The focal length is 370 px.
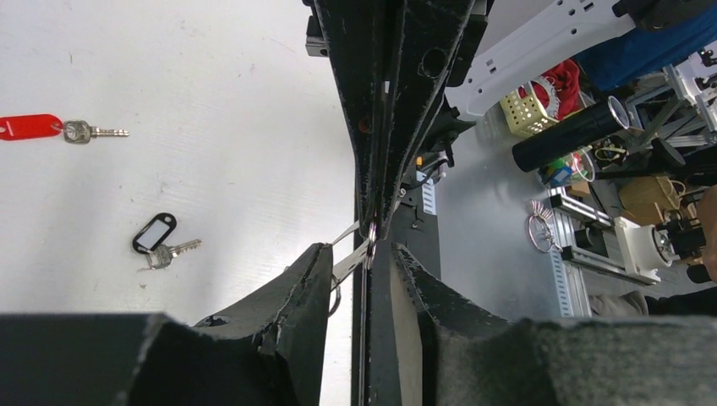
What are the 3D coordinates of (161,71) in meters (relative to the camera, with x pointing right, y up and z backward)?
(-0.234, 0.156, -0.421)

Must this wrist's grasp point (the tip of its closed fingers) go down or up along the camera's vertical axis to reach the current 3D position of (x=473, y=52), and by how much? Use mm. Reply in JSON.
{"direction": "up", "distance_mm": 85}

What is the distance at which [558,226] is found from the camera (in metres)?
0.821

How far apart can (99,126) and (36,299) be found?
17.0cm

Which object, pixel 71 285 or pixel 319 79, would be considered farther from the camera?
pixel 319 79

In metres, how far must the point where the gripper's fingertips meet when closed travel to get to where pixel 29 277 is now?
0.314

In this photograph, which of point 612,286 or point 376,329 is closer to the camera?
point 376,329

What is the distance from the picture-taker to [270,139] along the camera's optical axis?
474mm

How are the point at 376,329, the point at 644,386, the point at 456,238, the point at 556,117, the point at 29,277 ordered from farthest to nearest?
the point at 556,117 > the point at 456,238 > the point at 376,329 > the point at 29,277 > the point at 644,386

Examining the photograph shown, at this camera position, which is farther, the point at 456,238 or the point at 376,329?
the point at 456,238

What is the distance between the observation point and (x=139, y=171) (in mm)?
373

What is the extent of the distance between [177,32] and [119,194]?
22.4 centimetres

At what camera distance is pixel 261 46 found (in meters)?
0.517

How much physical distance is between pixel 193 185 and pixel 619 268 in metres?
0.967

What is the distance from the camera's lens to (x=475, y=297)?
594 mm

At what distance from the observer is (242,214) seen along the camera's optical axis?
0.419 meters

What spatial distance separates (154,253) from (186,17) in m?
0.307

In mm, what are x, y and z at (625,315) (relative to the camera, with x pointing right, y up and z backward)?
(641, -267, -889)

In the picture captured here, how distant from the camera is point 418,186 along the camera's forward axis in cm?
59.8

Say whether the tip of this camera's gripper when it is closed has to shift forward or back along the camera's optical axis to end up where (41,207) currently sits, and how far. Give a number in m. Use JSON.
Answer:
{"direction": "forward", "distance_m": 0.168}

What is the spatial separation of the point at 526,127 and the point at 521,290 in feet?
1.198

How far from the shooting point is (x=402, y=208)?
0.563 meters

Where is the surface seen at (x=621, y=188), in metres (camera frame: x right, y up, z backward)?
(2.306, 0.159, -3.244)

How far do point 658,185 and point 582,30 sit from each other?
3457mm

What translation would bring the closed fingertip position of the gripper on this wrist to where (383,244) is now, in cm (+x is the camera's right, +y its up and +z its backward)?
(3.0, -3.6, -37.2)

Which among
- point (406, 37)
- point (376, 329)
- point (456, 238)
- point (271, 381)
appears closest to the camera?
point (271, 381)

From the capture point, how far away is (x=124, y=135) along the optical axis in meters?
0.375
